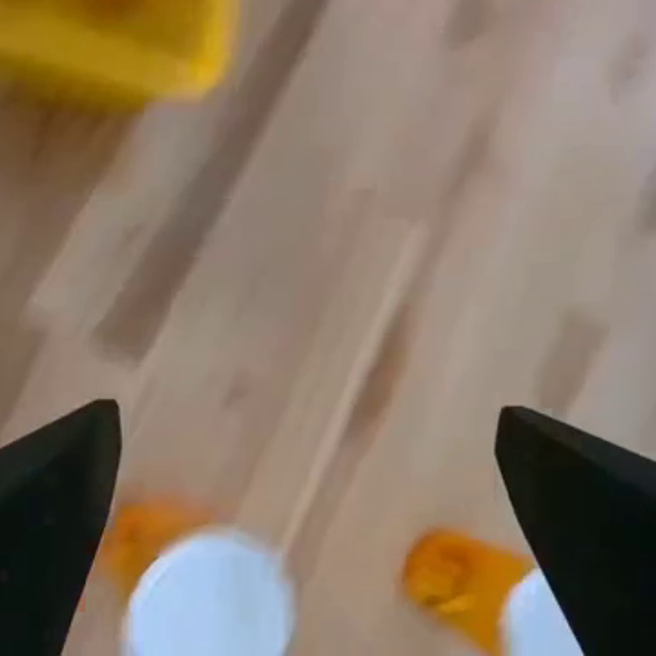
from the camera's view, the white cap at (210,594) is, relative to the basket at (70,44), on the right.
Sliding the basket at (70,44) over to the white cap at (210,594) would move it in the image in this vertical direction: down.
